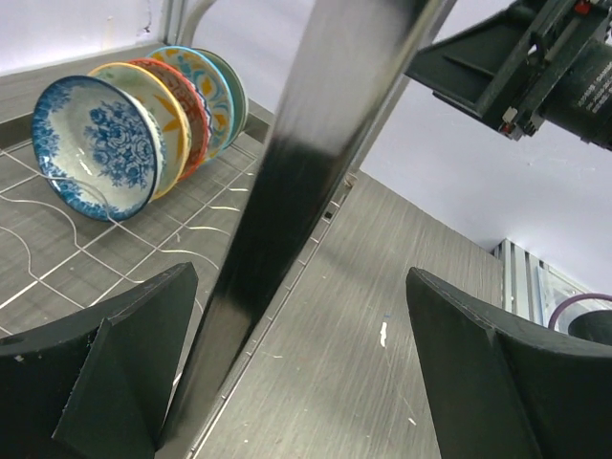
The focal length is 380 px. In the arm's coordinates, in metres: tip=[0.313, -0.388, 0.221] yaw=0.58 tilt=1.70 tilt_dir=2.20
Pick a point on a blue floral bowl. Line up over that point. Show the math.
Blue floral bowl: at (94, 138)
Going straight down, the gripper lands at: (201, 438)
Offset right in the image ≈ -0.155 m
Offset up in the image ≈ 0.205 m
Image right, in the arm's axes = (cos(yaw), sin(yaw)) = (cos(0.58), sin(0.58)) = (0.836, 0.548)
Image up, in the arm's axes = (-sin(yaw), cos(yaw)) = (-0.548, 0.836)
Move = offset right × image right + offset up × image up = -0.155 × (0.836, 0.548) + 0.205 × (-0.548, 0.836) = (-0.242, 0.086) m
Target = tip + move = (0.313, -0.388) + (-0.242, 0.086) = (0.071, -0.302) m
Distance to move = √((-0.242)² + 0.086²) = 0.257 m
Already lined up (within 0.02 m)? 0.257 ≥ 0.02, so no
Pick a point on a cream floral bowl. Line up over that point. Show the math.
Cream floral bowl: at (124, 76)
Going straight down, the gripper lands at: (201, 438)
Offset right in the image ≈ -0.139 m
Offset up in the image ≈ 0.221 m
Image right, in the arm's axes = (cos(yaw), sin(yaw)) = (cos(0.58), sin(0.58)) = (0.836, 0.548)
Image up, in the arm's axes = (-sin(yaw), cos(yaw)) = (-0.548, 0.836)
Move = offset right × image right + offset up × image up = -0.139 × (0.836, 0.548) + 0.221 × (-0.548, 0.836) = (-0.237, 0.109) m
Target = tip + move = (0.313, -0.388) + (-0.237, 0.109) = (0.076, -0.279) m
Distance to move = √((-0.237)² + 0.109²) = 0.261 m
Already lined up (within 0.02 m)? 0.261 ≥ 0.02, so no
